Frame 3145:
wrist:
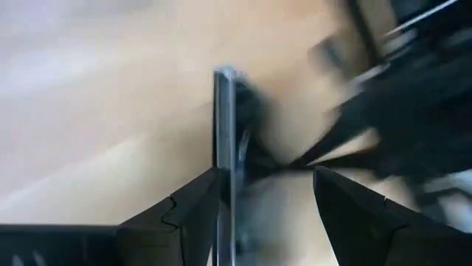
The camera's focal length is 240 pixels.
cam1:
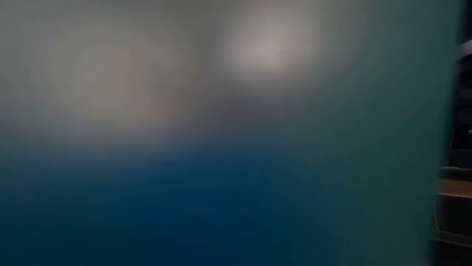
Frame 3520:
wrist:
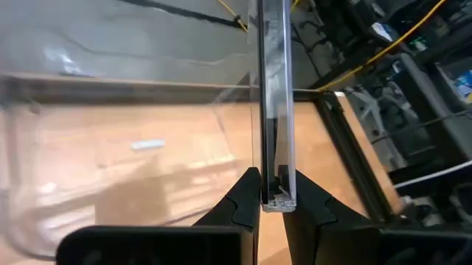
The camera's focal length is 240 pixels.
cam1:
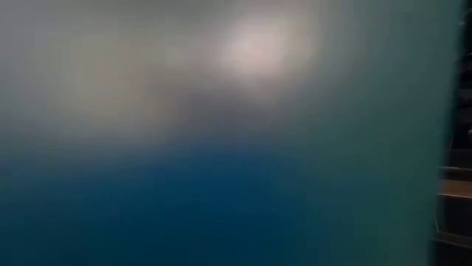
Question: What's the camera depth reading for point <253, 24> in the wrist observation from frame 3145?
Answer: 0.270 meters

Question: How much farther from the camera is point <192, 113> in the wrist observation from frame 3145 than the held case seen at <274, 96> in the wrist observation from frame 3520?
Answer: 0.120 meters

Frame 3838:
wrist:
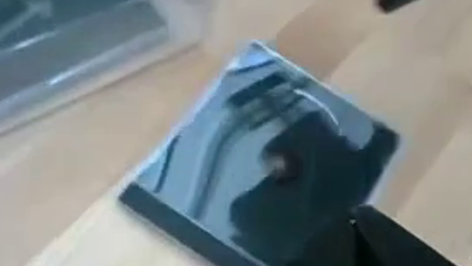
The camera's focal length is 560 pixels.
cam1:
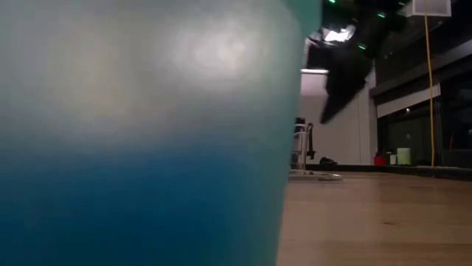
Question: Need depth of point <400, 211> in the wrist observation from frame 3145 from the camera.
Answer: 0.064 meters

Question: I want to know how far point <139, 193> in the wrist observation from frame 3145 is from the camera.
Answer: 0.166 meters

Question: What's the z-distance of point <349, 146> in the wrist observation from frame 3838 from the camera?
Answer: 0.373 meters

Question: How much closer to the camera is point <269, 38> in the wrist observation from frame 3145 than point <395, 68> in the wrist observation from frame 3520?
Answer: 0.480 meters

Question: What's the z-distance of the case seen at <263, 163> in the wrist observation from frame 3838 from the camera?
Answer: 0.358 meters

